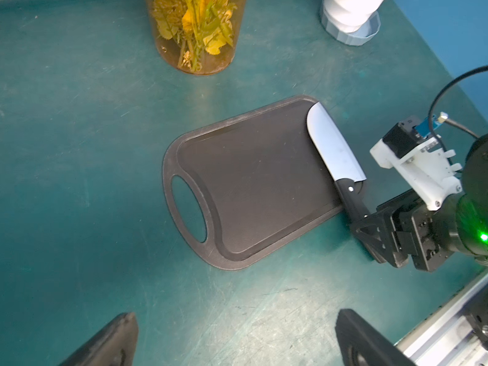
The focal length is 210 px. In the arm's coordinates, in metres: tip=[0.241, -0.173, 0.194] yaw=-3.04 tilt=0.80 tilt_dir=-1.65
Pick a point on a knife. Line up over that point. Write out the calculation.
Knife: at (343, 164)
Going straight down, the gripper lands at: (212, 280)
Error right in the picture ≈ 0.207 m
Error up in the picture ≈ 0.162 m
Picture right, in the arm's axes = (cos(yaw), sin(yaw)) = (cos(-3.04), sin(-3.04)) = (-0.995, -0.101)
Picture up, in the arm's axes = (-sin(yaw), cos(yaw)) = (0.101, -0.995)
Move = error right × picture right + error up × picture up = 0.207 × (-0.995, -0.101) + 0.162 × (0.101, -0.995) = (-0.190, -0.182) m
Target = tip + move = (0.241, -0.173) + (-0.190, -0.182) = (0.051, -0.355) m
Distance to move = √((-0.190)² + (-0.182)²) = 0.263 m
Already lined up (within 0.02 m)? 0.263 ≥ 0.02, so no
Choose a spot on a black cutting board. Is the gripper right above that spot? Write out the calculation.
Black cutting board: at (248, 162)
Going straight down, the gripper lands at: (212, 280)
Error right in the picture ≈ 0.049 m
Error up in the picture ≈ 0.157 m
Picture right, in the arm's axes = (cos(yaw), sin(yaw)) = (cos(-3.04), sin(-3.04)) = (-0.995, -0.101)
Picture up, in the arm's axes = (-sin(yaw), cos(yaw)) = (0.101, -0.995)
Move = error right × picture right + error up × picture up = 0.049 × (-0.995, -0.101) + 0.157 × (0.101, -0.995) = (-0.033, -0.161) m
Target = tip + move = (0.241, -0.173) + (-0.033, -0.161) = (0.208, -0.334) m
Distance to move = √((-0.033)² + (-0.161)²) = 0.164 m
Lined up (within 0.02 m)? 0.164 ≥ 0.02, so no
